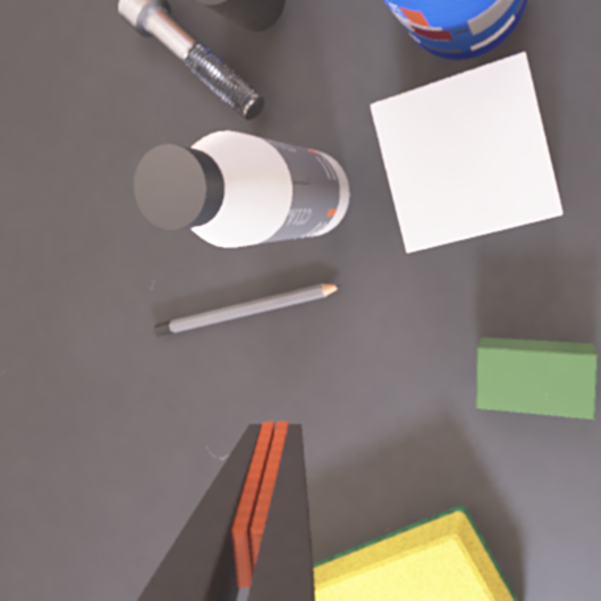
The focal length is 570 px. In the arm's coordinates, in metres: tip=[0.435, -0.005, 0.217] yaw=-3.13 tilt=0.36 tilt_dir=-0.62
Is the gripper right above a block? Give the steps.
Block: at (536, 377)
Where the gripper would land: (436, 300)
Offset right in the picture ≈ 0.054 m
Offset up in the picture ≈ -0.032 m
Picture right, in the arm's axes = (cos(yaw), sin(yaw)) = (cos(-3.13), sin(-3.13)) = (-1.000, -0.012)
Picture up, in the arm's axes = (-sin(yaw), cos(yaw)) = (0.012, -1.000)
Move = offset right × picture right + offset up × picture up = 0.054 × (-1.000, -0.012) + (-0.032) × (0.012, -1.000) = (-0.054, 0.031) m
New position = tip + move = (0.435, -0.005) + (-0.054, 0.031) = (0.381, 0.026) m
Length of the move = √((-0.054)² + 0.031²) = 0.062 m
Lined up (within 0.02 m)? 0.062 ≥ 0.02, so no
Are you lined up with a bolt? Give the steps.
Bolt: at (186, 48)
Where the gripper would land: (436, 300)
Offset right in the picture ≈ -0.134 m
Offset up in the picture ≈ 0.140 m
Picture right, in the arm's axes = (cos(yaw), sin(yaw)) = (cos(-3.13), sin(-3.13)) = (-1.000, -0.012)
Picture up, in the arm's axes = (-sin(yaw), cos(yaw)) = (0.012, -1.000)
Move = offset right × picture right + offset up × picture up = -0.134 × (-1.000, -0.012) + 0.140 × (0.012, -1.000) = (0.136, -0.138) m
New position = tip + move = (0.435, -0.005) + (0.136, -0.138) = (0.571, -0.143) m
Length of the move = √(0.136² + (-0.138)²) = 0.194 m
Lined up (within 0.02 m)? 0.194 ≥ 0.02, so no
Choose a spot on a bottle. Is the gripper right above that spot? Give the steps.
Bottle: at (241, 189)
Where the gripper would land: (436, 300)
Offset right in the picture ≈ -0.056 m
Offset up in the picture ≈ 0.059 m
Picture right, in the arm's axes = (cos(yaw), sin(yaw)) = (cos(-3.13), sin(-3.13)) = (-1.000, -0.012)
Picture up, in the arm's axes = (-sin(yaw), cos(yaw)) = (0.012, -1.000)
Move = offset right × picture right + offset up × picture up = -0.056 × (-1.000, -0.012) + 0.059 × (0.012, -1.000) = (0.057, -0.058) m
New position = tip + move = (0.435, -0.005) + (0.057, -0.058) = (0.492, -0.063) m
Length of the move = √(0.057² + (-0.058)²) = 0.081 m
Lined up (within 0.02 m)? 0.081 ≥ 0.02, so no
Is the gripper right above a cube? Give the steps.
Cube: at (466, 155)
Where the gripper would land: (436, 300)
Offset right in the picture ≈ 0.024 m
Offset up in the picture ≈ 0.072 m
Picture right, in the arm's axes = (cos(yaw), sin(yaw)) = (cos(-3.13), sin(-3.13)) = (-1.000, -0.012)
Picture up, in the arm's axes = (-sin(yaw), cos(yaw)) = (0.012, -1.000)
Move = offset right × picture right + offset up × picture up = 0.024 × (-1.000, -0.012) + 0.072 × (0.012, -1.000) = (-0.023, -0.072) m
New position = tip + move = (0.435, -0.005) + (-0.023, -0.072) = (0.412, -0.077) m
Length of the move = √((-0.023)² + (-0.072)²) = 0.076 m
Lined up (within 0.02 m)? 0.076 ≥ 0.02, so no
